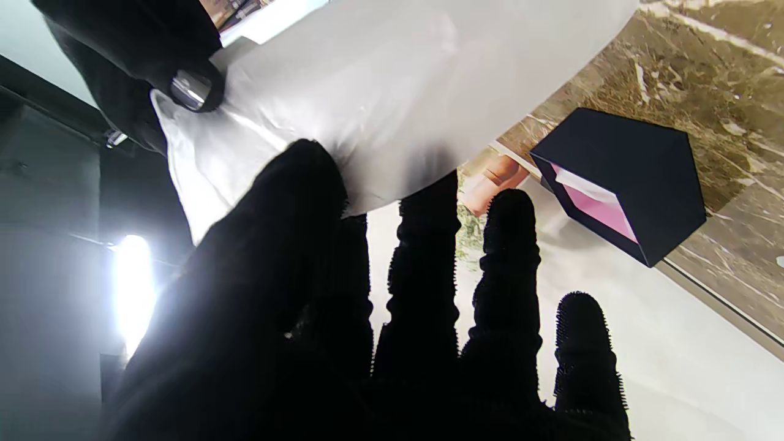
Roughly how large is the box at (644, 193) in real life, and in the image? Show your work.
Real size: about 17.2 cm
Edge pixels: (571, 114), (686, 237)
Apparent size = sqrt((686 - 571)^2 + (237 - 114)^2) = 168 px
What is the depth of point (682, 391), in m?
0.481
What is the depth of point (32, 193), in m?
2.061
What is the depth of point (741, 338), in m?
0.468
